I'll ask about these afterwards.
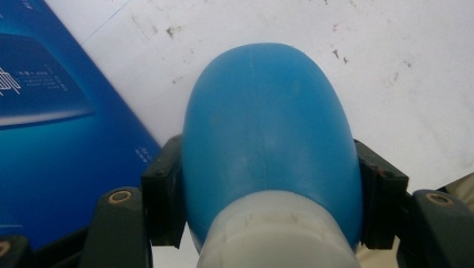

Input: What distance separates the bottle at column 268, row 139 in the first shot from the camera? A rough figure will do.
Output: 7 cm
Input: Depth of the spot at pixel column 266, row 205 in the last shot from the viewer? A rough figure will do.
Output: 6 cm
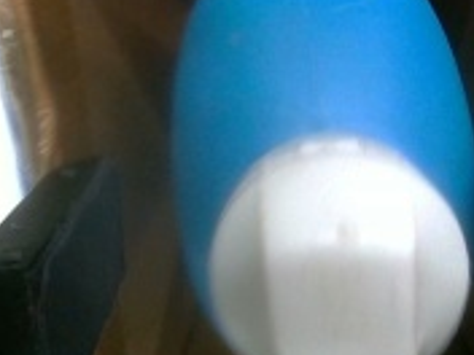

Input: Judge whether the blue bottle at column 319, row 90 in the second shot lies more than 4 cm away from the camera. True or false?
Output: true
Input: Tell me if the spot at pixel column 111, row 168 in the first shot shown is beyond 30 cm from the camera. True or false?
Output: false
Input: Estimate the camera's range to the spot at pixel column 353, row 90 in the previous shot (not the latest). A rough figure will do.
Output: 21 cm
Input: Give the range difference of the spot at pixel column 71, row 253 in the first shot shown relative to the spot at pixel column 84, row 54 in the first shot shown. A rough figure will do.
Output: -15 cm
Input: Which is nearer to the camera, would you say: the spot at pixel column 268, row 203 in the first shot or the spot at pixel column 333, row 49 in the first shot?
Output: the spot at pixel column 268, row 203 in the first shot
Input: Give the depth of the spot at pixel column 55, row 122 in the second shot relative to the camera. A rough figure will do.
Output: 9 cm
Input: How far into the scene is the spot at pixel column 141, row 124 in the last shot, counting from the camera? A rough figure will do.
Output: 17 cm
